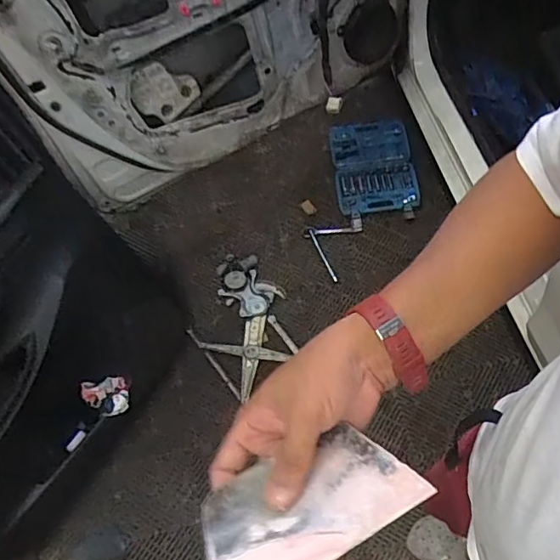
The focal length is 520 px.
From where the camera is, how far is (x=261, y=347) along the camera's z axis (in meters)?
1.585

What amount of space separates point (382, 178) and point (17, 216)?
42.48 inches

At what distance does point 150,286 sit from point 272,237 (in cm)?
42.6

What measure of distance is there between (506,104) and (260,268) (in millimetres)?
874

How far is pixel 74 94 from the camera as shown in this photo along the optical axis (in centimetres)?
124.1

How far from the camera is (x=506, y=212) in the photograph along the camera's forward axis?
37.7 centimetres

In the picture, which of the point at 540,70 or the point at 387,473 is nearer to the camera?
the point at 387,473

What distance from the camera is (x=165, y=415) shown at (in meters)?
1.534

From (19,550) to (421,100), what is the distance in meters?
1.591

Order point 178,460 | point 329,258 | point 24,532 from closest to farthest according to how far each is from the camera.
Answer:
point 24,532, point 178,460, point 329,258

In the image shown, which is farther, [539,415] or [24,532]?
[24,532]

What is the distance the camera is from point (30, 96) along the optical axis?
4.072 feet

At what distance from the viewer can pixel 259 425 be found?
0.369 m

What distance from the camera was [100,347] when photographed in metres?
1.495

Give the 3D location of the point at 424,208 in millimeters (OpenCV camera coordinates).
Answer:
(488, -236, 1713)

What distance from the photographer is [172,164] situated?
1462mm

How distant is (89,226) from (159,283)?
0.243 metres

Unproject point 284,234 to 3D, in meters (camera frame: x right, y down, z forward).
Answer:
(0.025, -0.145, 1.765)

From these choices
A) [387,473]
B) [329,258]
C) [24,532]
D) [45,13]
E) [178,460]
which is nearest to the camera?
[387,473]

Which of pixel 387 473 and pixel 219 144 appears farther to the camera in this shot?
pixel 219 144

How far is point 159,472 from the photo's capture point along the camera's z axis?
1455 millimetres

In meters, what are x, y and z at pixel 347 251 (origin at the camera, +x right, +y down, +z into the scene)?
(0.227, -0.091, 1.707)

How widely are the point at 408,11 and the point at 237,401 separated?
4.038 feet
